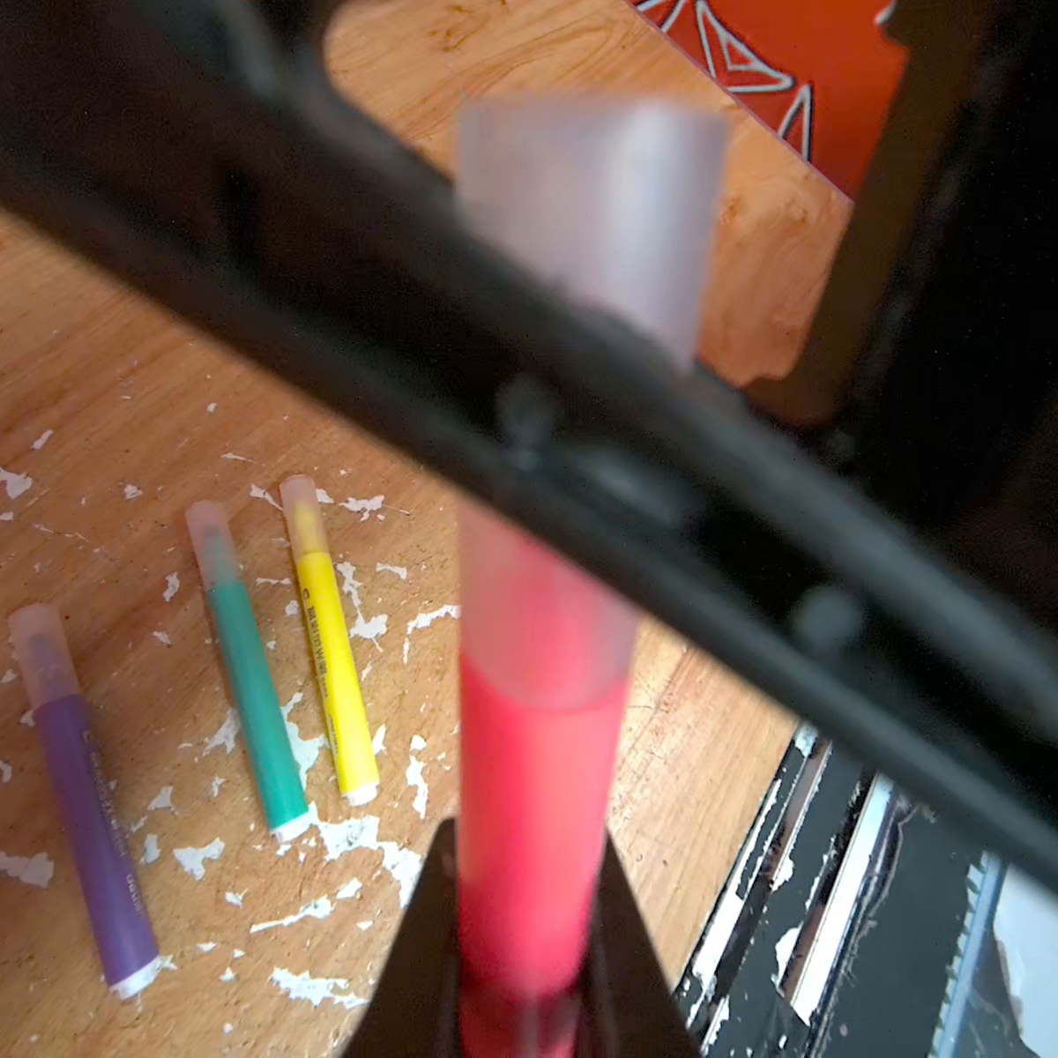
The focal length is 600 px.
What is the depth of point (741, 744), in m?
0.300
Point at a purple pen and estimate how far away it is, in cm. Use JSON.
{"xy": [132, 960], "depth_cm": 20.1}
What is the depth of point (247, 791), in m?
0.236
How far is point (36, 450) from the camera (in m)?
0.257
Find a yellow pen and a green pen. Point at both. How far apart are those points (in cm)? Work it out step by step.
Yellow pen: at (320, 597), depth ≈ 25.6 cm
Green pen: at (208, 526), depth ≈ 25.5 cm
Offset in the image plane ≈ 5.6 cm
Depth offset = 25.6 - 25.5 = 0.1 cm
Distance = √(offset in the image plane² + depth offset²) = √(5.6² + 0.1²) = 5.6 cm
